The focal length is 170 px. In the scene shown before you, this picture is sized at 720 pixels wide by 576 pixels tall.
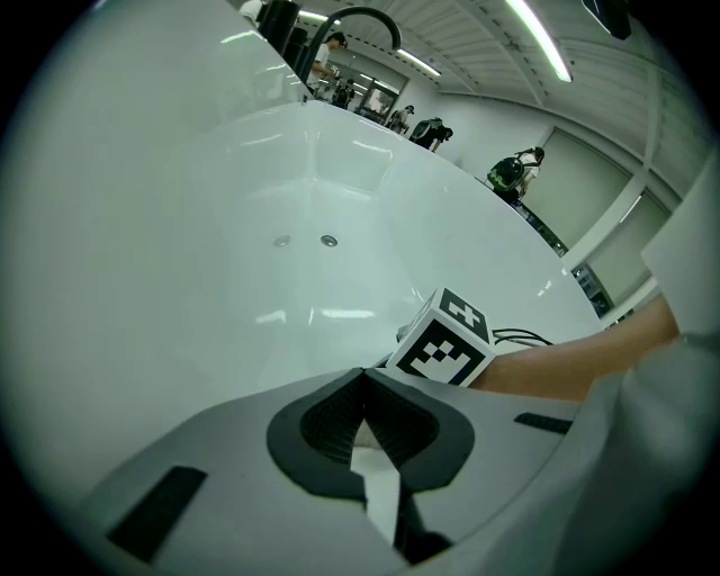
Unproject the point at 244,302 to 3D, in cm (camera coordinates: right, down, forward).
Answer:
(-30.1, 3.4, 38.6)

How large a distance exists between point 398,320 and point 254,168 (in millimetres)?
877

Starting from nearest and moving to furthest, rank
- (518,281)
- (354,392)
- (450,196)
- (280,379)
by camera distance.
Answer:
(354,392)
(280,379)
(518,281)
(450,196)

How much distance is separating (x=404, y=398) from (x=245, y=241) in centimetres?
62.9

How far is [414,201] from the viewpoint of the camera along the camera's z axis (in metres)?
0.748

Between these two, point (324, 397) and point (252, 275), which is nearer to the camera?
point (324, 397)

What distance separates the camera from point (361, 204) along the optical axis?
3.054 ft

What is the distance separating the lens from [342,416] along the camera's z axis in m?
0.081

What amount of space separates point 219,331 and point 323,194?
820 mm

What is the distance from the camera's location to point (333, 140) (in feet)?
2.523

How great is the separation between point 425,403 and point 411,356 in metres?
0.069

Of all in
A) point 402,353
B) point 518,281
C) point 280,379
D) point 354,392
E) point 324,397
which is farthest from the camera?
point 518,281

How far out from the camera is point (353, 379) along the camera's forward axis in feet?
0.304

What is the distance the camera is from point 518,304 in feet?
1.192

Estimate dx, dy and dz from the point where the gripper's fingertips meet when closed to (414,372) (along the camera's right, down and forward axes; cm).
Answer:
(3.6, 1.8, 2.2)

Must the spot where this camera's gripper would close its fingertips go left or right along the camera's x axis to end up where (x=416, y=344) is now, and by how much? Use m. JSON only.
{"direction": "right", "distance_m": 0.036}

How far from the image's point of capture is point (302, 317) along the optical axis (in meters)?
0.423

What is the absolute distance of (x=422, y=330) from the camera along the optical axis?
0.418ft

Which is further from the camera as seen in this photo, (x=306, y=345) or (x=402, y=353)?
(x=306, y=345)

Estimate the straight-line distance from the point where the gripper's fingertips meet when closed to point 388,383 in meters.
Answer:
0.025

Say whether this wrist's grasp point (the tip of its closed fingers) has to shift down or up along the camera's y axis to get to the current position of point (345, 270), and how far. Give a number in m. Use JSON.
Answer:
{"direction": "up", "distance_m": 0.117}

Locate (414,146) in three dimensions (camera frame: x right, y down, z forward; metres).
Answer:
(0.306, -0.830, 0.800)

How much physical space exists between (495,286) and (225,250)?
0.832m

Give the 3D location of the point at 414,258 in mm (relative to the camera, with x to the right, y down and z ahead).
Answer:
(223, -130, 699)

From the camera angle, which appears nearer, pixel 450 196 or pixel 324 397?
pixel 324 397

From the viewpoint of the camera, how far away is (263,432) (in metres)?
0.046

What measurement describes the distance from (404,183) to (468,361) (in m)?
0.962
